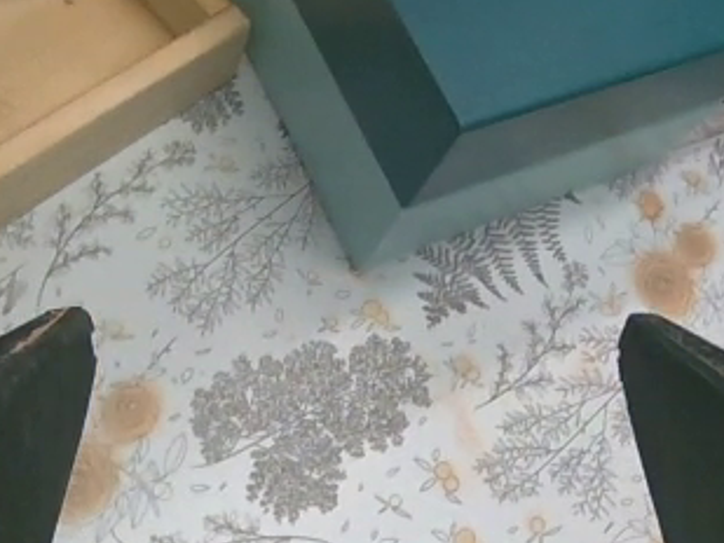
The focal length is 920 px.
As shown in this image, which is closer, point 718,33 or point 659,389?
point 659,389

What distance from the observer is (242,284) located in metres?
0.500

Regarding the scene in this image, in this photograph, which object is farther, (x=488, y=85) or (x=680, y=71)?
(x=680, y=71)

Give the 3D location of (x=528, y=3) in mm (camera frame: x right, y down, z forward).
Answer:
(77, -123, 416)

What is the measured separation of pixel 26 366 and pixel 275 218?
39.9cm

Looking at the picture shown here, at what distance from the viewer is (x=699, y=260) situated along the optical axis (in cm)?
59.2

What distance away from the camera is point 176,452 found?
1.499 ft

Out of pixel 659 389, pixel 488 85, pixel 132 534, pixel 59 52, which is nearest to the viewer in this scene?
pixel 659 389

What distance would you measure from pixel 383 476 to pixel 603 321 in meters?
0.170

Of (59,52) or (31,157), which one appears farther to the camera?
(59,52)

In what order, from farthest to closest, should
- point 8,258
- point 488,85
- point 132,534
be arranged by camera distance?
point 8,258 → point 132,534 → point 488,85

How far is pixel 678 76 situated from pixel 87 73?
31.8cm

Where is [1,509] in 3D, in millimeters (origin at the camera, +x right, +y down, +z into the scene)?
(-45, 29, 115)

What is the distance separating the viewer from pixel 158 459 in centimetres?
45.3

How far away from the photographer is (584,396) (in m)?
0.531

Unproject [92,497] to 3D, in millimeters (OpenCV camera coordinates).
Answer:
(-127, 106, 439)

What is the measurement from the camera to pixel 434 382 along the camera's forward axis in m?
0.509

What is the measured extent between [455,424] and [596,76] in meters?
0.202

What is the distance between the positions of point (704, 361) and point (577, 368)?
1.410 ft

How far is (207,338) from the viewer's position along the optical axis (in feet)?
1.585

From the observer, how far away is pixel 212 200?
51.3 cm

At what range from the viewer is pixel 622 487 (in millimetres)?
516

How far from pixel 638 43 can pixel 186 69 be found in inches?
9.18
